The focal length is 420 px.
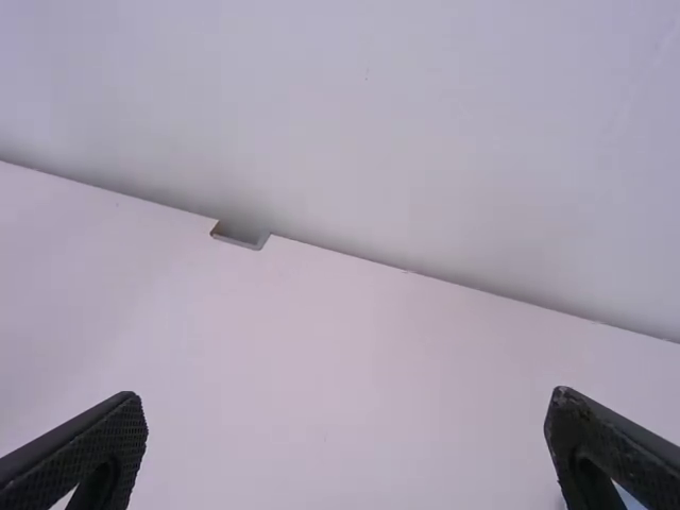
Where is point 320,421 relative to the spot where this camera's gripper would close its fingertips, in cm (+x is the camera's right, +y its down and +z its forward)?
(-1.8, 9.7, 24.6)

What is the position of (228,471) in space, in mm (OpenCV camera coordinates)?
(-83, 157, 307)

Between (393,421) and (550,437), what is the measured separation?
0.890 ft

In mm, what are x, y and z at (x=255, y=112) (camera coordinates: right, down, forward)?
(-87, -150, 421)

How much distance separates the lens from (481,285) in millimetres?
485

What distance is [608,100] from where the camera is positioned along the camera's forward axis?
0.328 metres

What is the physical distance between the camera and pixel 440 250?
1.543 feet

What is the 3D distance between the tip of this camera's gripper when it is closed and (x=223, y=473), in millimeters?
259

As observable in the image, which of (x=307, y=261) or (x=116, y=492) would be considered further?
(x=307, y=261)

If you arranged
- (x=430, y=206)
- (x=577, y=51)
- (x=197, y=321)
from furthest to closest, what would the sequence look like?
(x=430, y=206) > (x=197, y=321) > (x=577, y=51)

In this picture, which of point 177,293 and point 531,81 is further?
point 177,293

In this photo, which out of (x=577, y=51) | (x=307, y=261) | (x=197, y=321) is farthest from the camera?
(x=307, y=261)

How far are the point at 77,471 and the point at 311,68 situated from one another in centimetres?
37.1

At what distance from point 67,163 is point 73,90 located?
11.6cm

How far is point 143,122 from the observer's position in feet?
1.531

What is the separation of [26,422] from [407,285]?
1.174 ft

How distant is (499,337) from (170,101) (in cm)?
42.2

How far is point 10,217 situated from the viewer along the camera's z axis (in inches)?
18.37

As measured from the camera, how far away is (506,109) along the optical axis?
0.355 meters

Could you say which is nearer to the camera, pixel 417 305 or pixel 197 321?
pixel 197 321

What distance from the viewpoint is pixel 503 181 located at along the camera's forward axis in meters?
0.397

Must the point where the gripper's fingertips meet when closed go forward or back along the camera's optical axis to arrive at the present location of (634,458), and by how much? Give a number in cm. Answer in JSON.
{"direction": "back", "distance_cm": 2.9}

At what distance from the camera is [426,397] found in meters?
0.365

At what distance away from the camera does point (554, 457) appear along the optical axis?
0.092 metres

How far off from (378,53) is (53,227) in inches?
15.59

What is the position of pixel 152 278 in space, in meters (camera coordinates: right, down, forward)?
(-0.194, 0.019, 0.427)

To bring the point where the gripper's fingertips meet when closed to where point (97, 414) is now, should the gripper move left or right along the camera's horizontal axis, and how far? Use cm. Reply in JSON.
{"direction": "left", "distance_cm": 4.7}
